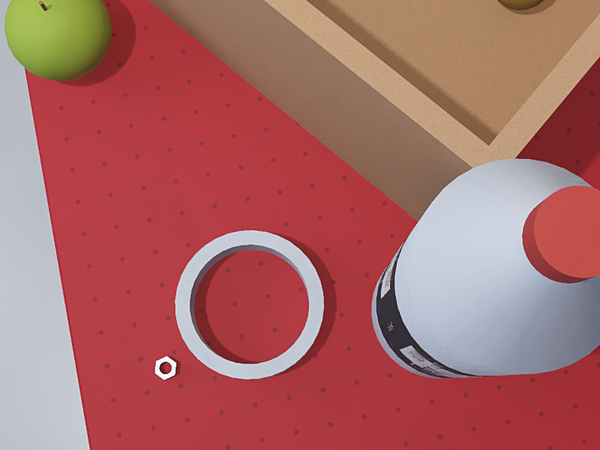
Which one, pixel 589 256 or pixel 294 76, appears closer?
pixel 589 256

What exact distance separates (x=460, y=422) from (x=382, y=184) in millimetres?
161

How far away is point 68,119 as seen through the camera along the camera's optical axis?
0.62 meters

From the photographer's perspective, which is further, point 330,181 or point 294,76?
point 330,181

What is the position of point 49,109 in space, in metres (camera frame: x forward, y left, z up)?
(0.620, 0.172, 0.079)

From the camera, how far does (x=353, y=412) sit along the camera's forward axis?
1.915 feet

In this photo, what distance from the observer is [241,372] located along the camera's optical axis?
1.853 feet

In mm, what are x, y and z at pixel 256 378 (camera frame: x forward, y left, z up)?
(564, 27, -96)

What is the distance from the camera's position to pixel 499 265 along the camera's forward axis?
1.053ft

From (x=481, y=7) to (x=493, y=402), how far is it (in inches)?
10.61

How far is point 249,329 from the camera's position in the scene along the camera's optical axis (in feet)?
1.95

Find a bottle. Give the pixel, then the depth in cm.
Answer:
(496, 276), 32.4 cm

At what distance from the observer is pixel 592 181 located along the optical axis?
2.001 ft

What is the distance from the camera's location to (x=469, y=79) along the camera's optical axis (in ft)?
2.03

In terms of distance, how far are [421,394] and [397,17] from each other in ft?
0.84

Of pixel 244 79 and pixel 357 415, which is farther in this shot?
pixel 244 79

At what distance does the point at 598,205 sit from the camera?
29.0 cm

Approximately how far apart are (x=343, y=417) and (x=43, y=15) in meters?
0.32
